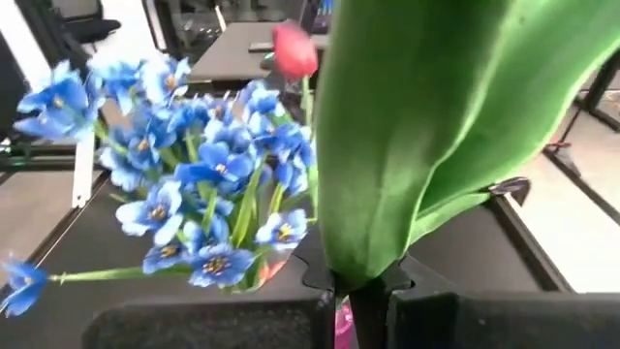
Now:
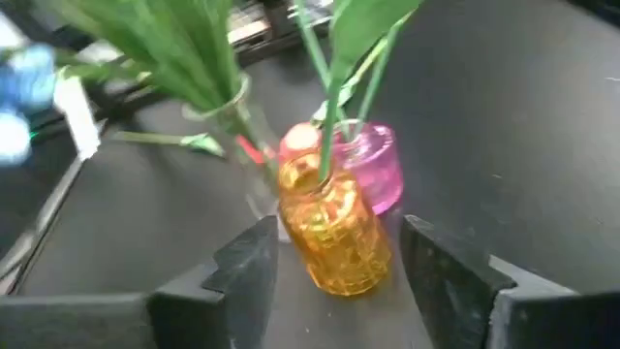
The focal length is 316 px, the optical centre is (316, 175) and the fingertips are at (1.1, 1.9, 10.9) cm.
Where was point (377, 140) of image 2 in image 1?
[345, 323]
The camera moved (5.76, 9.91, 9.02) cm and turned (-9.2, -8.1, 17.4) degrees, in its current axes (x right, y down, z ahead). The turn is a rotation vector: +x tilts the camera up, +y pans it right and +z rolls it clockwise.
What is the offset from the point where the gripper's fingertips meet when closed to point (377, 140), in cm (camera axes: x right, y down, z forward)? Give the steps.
In image 1: (345, 323)
Lens distortion: small
With the camera's turn undone = (345, 323) rotated by (9.2, 8.1, -17.4) degrees = (422, 248)
Parallax in y = 248 − 140 = 108 px
Pixels from centre = 248 − 175 = 73 px
Depth = (focal length × move down − pixels from centre × move ahead) / parallax = (316 × 9.91 − 73 × 9.02) / 108 = (3131.56 − 658.46) / 108 = 2473.1 / 108 = 22.9 cm
Right of the camera = (x − centre x) × depth / focal length = (377 − 316) × 22.9 / 316 = 4.4 cm
Down from the camera = (y − centre y) × depth / focal length = (140 − 175) × 22.9 / 316 = -2.5 cm
From the fingertips = (right, down, depth) − fingertips = (4.4, -2.5, 22.9) − (1.1, 1.9, 10.9) = (3.3, -4.4, 12.0) cm
Between the fingers? no
